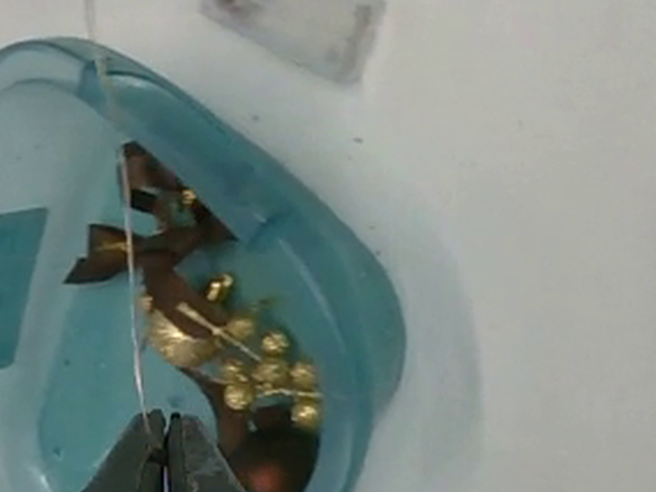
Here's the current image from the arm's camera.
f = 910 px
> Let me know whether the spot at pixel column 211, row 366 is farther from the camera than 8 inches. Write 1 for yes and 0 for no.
1
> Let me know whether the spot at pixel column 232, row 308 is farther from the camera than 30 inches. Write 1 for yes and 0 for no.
0
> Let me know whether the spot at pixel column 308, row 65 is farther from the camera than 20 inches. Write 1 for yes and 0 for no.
0
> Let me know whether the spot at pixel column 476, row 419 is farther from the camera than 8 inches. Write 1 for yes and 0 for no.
1
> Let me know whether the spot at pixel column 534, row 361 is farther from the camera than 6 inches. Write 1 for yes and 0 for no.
1
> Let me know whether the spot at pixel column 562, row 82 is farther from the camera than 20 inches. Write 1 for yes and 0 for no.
0
